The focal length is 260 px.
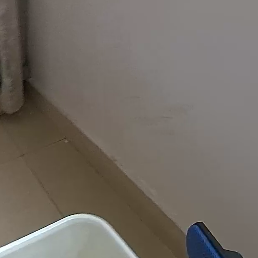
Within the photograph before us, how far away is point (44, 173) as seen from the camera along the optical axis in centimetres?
73.1

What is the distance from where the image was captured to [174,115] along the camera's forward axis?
1.578 feet

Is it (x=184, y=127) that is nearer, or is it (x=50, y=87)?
(x=184, y=127)

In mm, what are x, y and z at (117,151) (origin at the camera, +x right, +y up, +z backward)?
(-31, -57, -667)

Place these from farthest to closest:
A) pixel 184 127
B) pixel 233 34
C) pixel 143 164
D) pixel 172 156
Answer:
pixel 143 164
pixel 172 156
pixel 184 127
pixel 233 34

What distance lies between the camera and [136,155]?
61.0 cm

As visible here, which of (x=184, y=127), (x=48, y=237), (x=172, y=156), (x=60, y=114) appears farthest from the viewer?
(x=60, y=114)

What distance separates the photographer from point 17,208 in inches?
24.26

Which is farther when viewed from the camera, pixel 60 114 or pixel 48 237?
pixel 60 114

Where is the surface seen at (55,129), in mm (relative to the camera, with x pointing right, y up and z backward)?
(-265, 2, -901)

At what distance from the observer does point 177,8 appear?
39.5cm

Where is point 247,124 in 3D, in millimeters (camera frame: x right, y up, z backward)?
(184, 11, -367)

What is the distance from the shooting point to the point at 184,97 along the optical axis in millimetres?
449

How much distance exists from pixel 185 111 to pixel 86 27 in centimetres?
32.8

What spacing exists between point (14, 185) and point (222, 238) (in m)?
0.569

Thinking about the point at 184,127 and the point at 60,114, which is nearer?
the point at 184,127

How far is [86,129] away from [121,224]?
0.297m

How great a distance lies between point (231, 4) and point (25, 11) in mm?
763

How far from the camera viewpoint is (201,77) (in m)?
0.408

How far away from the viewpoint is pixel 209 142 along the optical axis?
43.5cm

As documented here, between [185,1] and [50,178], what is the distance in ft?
1.938

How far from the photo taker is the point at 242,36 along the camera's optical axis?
32.6 cm

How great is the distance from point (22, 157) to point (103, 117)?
31.3 cm
